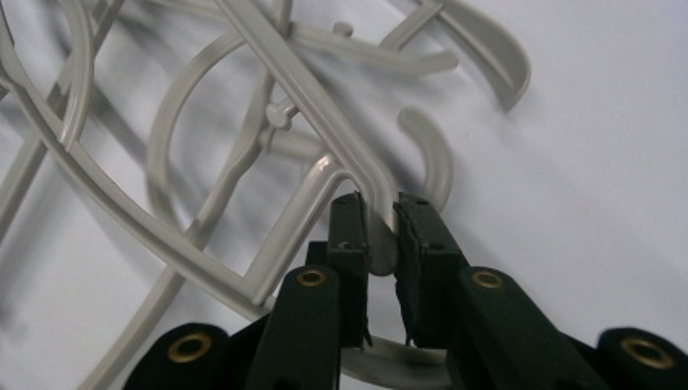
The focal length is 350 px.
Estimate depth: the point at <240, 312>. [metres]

around 0.140m

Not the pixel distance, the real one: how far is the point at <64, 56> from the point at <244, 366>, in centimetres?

around 22.4cm

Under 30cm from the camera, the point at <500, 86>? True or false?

true

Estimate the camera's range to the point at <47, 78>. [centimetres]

around 19.3cm

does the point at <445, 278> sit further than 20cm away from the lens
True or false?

false

